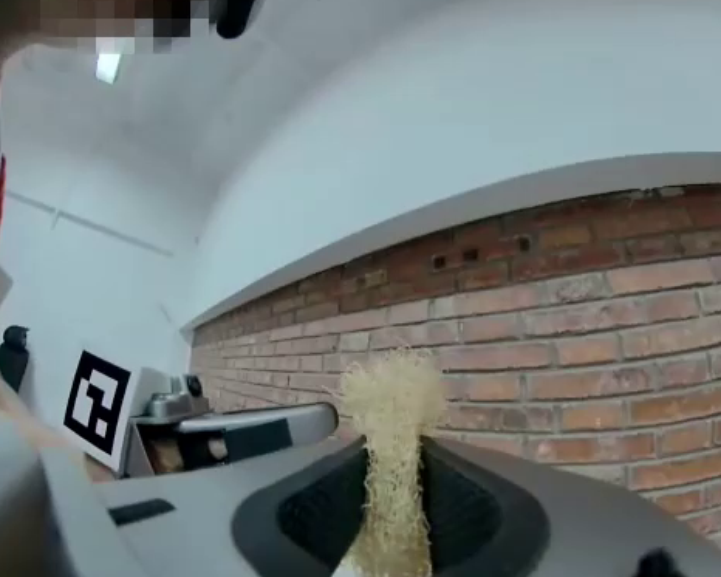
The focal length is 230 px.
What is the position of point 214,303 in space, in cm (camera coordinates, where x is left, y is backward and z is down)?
(79.4, -118.9, 6.6)

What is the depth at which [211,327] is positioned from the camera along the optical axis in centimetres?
160.3

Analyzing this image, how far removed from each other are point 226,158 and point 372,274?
8.428 feet

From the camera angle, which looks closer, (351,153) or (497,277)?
(497,277)

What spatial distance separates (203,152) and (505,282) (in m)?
3.04

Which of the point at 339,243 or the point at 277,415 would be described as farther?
the point at 339,243

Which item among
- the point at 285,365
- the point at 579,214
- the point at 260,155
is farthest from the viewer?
the point at 260,155

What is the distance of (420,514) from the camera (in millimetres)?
74

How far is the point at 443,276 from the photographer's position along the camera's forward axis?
1.750 feet

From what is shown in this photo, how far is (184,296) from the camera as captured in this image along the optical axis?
2043 millimetres

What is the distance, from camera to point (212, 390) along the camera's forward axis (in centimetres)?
128.8

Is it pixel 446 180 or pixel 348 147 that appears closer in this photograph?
pixel 446 180

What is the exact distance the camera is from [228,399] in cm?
110.1

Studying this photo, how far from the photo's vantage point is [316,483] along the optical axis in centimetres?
5.7

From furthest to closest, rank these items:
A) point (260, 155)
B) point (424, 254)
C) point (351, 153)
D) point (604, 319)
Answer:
1. point (260, 155)
2. point (351, 153)
3. point (424, 254)
4. point (604, 319)

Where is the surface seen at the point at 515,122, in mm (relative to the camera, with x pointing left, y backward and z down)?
(-304, -377, -356)

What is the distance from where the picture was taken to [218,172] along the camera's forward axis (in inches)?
95.93

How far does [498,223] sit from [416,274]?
0.23 metres

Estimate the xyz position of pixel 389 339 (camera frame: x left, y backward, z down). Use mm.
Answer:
(-71, -575, 129)

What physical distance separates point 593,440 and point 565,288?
0.29 metres

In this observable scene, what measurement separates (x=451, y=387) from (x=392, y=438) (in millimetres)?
412

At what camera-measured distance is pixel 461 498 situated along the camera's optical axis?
56 millimetres

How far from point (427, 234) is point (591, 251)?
1.271ft
